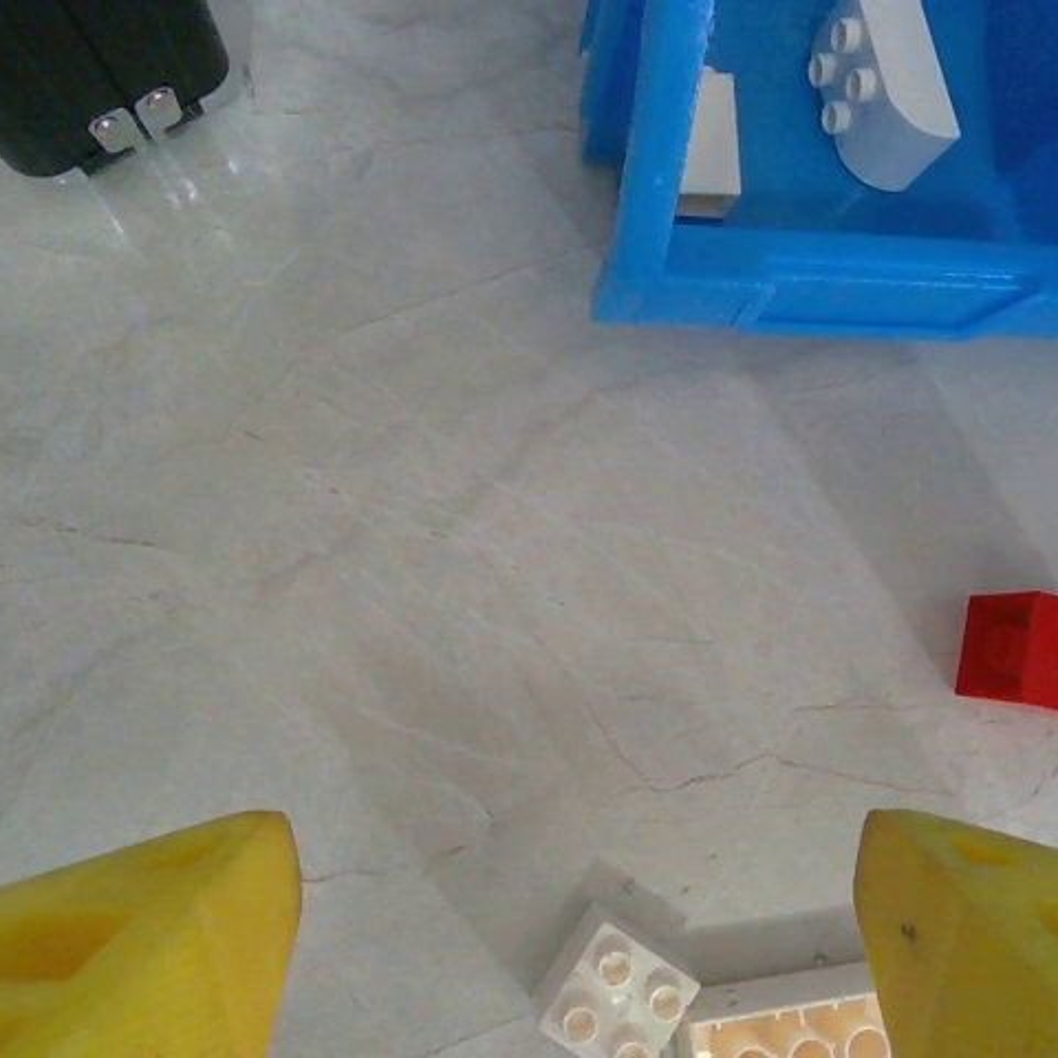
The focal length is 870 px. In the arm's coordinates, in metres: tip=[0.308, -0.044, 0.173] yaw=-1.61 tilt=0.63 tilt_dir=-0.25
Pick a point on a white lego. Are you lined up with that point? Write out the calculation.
White lego: pixel (887, 111)
Where the gripper would land if it went straight down: (490, 746)
Gap right in the image ≈ 0.111 m
Gap up in the image ≈ 0.178 m
Image right, in the arm's axes = (cos(yaw), sin(yaw)) = (cos(-1.61), sin(-1.61)) = (-0.039, -0.999)
Image up, in the arm's axes = (-sin(yaw), cos(yaw)) = (0.999, -0.039)
Move = gap right × image right + gap up × image up = 0.111 × (-0.039, -0.999) + 0.178 × (0.999, -0.039) = (0.173, -0.118) m
New position = tip + move = (0.308, -0.044) + (0.173, -0.118) = (0.481, -0.162) m
Length of the move = √(0.173² + (-0.118)²) = 0.209 m
Lined up (within 0.02 m)? 0.209 ≥ 0.02, so no
